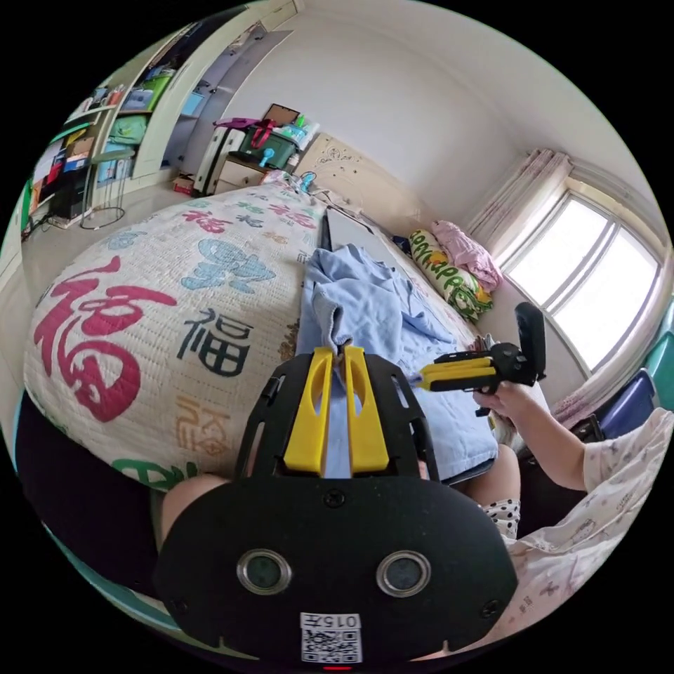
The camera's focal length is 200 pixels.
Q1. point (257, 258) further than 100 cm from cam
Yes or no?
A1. No

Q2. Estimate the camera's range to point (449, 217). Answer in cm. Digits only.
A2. 273.0

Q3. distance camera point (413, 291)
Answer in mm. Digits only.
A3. 1068

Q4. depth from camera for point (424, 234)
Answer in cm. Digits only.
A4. 253.5

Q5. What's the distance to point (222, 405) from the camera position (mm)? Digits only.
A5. 248

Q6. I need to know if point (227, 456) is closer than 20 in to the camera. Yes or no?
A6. Yes

